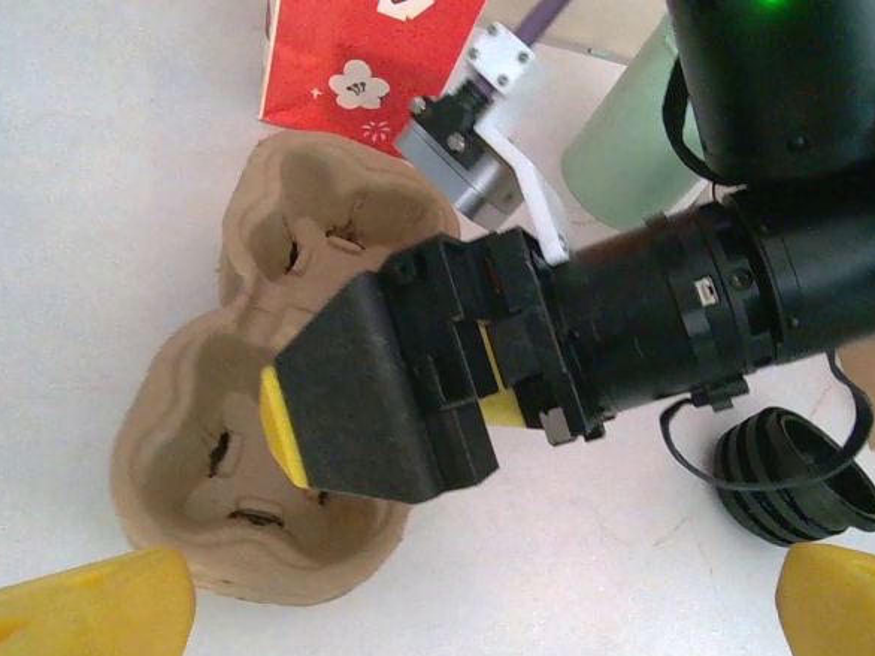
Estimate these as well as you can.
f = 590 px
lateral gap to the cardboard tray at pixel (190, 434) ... 109 millimeters left.
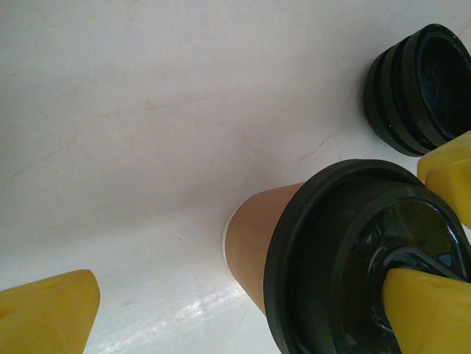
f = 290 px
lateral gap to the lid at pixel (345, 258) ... 31 millimeters right.
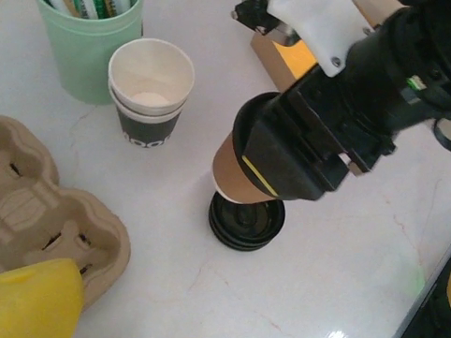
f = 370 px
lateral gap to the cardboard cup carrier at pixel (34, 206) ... 214 millimeters left.
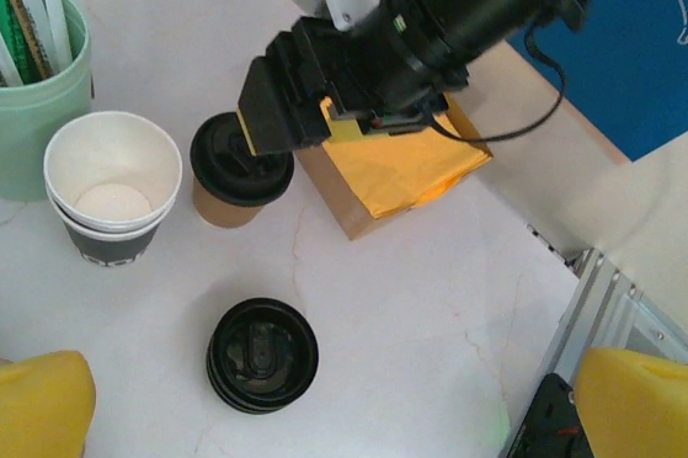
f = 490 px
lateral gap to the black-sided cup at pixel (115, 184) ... 176 millimeters left.
